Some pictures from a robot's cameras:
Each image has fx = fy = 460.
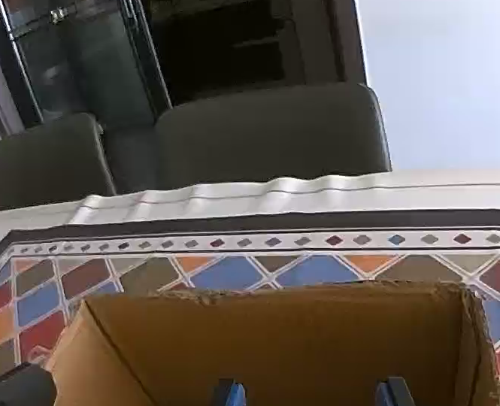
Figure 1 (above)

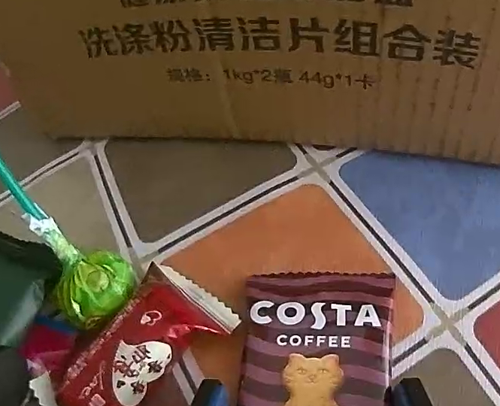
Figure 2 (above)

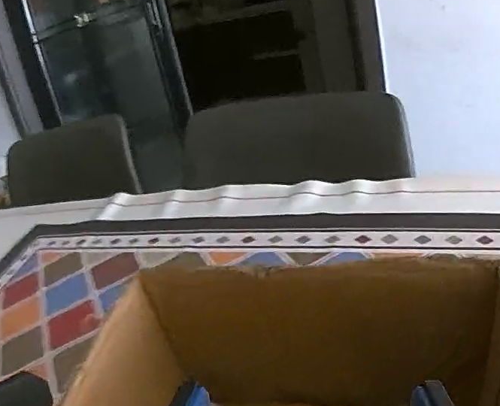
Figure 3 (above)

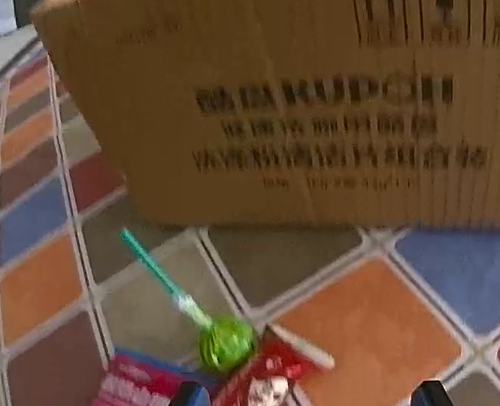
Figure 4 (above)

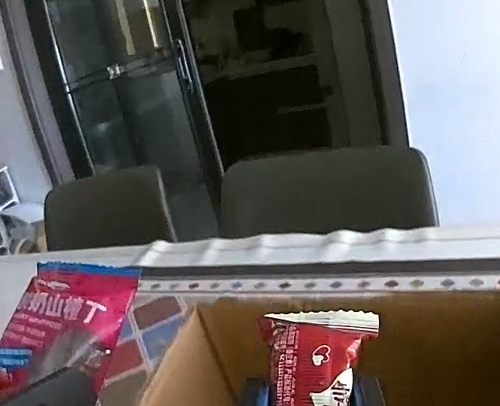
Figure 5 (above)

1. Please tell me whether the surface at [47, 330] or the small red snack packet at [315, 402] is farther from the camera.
the surface at [47, 330]
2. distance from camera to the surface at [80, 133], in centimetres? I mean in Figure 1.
90.0 cm
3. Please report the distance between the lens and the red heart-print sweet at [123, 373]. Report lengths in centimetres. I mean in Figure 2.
11.6 cm
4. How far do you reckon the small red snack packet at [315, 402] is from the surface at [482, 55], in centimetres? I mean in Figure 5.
133.3 cm
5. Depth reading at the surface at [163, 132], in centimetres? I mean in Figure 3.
182.5 cm
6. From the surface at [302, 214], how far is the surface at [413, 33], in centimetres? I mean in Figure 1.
86.2 cm
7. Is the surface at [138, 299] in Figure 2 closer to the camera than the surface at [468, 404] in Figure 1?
yes
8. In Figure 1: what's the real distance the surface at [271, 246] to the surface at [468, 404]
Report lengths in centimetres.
35.1 cm
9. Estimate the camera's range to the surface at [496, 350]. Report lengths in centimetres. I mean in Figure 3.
23.7 cm
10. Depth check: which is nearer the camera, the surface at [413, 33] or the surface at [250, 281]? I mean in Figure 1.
the surface at [250, 281]
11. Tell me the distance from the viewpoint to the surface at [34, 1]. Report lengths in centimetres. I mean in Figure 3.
168.8 cm
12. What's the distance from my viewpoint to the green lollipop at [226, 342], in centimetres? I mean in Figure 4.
18.6 cm
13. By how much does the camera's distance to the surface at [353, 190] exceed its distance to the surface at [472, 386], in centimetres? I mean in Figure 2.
5.1 cm
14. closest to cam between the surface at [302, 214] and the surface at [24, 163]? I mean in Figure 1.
the surface at [302, 214]
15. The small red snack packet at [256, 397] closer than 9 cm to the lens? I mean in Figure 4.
no
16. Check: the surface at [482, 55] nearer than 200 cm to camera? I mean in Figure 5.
yes
